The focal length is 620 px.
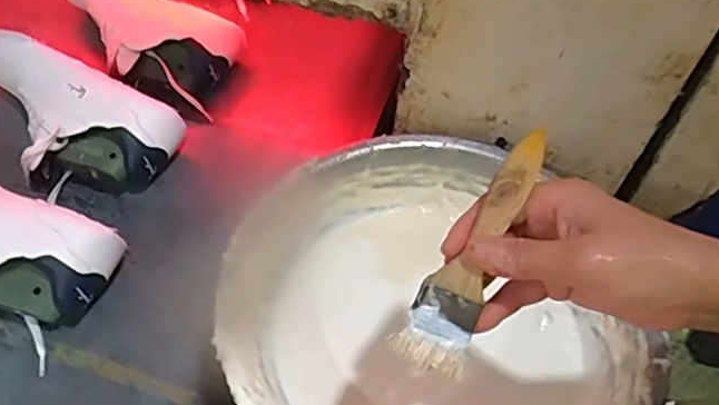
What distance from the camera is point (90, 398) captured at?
0.539 meters

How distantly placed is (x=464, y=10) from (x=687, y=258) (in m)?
0.275

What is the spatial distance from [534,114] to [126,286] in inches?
16.67

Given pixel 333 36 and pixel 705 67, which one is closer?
pixel 705 67

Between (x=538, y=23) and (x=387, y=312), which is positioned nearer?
(x=538, y=23)

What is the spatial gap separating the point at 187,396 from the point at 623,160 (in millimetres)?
438

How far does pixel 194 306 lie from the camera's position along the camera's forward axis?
59.3cm

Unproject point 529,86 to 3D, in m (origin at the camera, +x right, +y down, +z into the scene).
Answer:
(0.142, -0.098, 0.541)

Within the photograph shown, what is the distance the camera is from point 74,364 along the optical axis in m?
0.560

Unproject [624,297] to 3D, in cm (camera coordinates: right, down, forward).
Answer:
(12.8, 4.6, 31.4)

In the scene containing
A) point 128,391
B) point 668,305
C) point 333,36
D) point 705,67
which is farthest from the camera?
point 333,36

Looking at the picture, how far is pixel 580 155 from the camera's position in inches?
22.87

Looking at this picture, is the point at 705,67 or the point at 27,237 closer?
the point at 705,67

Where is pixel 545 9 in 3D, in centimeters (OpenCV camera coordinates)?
(13.9, -14.5, 48.3)

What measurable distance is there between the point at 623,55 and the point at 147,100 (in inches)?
18.24

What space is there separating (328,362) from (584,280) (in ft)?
0.857

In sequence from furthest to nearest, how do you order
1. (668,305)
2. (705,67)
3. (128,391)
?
1. (128,391)
2. (705,67)
3. (668,305)

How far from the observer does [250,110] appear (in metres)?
0.755

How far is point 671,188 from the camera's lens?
580 millimetres

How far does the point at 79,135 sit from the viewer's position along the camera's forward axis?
2.146 feet

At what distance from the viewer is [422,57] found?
551 millimetres

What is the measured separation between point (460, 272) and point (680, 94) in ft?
0.907

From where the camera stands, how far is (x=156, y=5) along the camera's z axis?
75.8 cm
